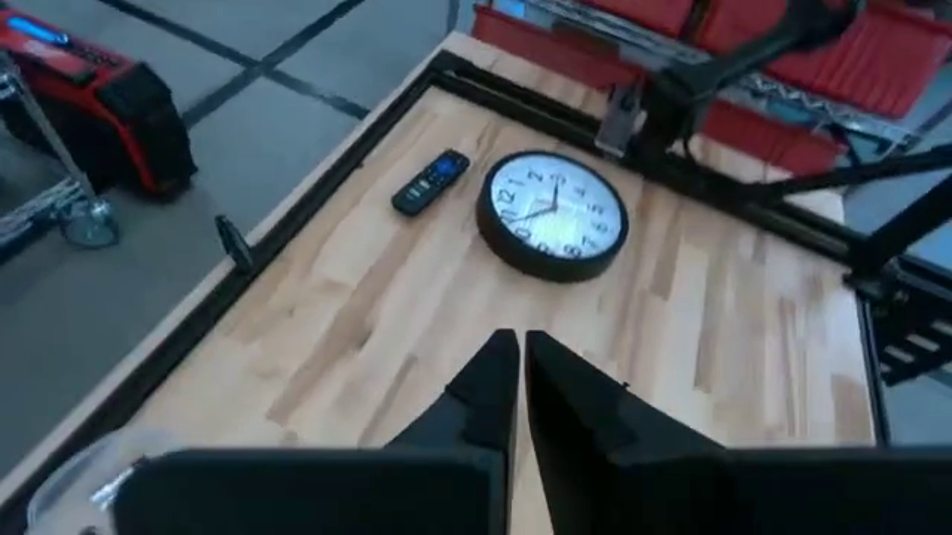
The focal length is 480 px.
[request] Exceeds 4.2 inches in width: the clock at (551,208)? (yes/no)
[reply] Yes
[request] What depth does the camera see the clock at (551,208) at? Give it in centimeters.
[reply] 70.7 centimeters
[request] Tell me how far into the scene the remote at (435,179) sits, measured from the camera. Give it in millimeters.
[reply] 726 millimeters
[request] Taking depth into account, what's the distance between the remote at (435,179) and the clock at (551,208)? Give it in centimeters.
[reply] 17.9 centimeters
